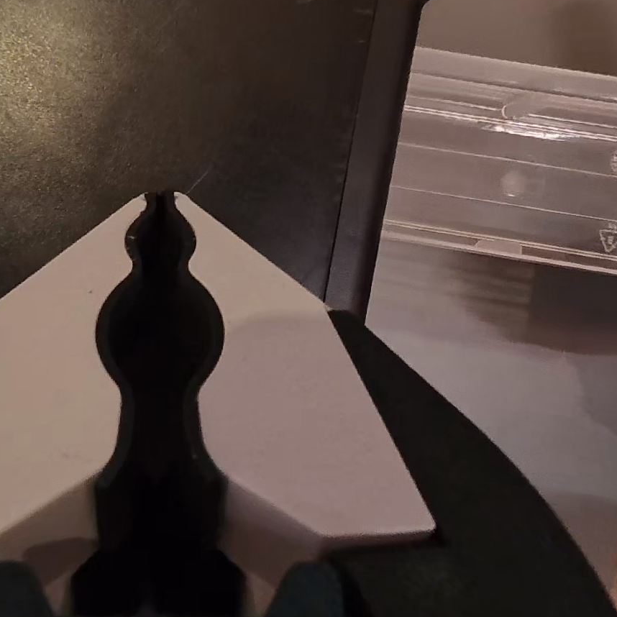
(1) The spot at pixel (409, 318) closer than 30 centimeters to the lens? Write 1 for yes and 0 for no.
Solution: 0
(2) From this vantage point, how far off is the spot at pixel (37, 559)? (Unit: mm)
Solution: Its depth is about 62 millimeters.
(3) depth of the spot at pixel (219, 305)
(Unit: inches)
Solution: 3.8 inches or so.
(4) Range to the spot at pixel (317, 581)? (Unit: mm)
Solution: Estimated at 63 millimeters.
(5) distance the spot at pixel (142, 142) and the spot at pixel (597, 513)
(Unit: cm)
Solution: Estimated: 41.7 centimeters.
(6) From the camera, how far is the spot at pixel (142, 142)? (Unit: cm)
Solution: The camera is 14.1 centimeters from the spot at pixel (142, 142).
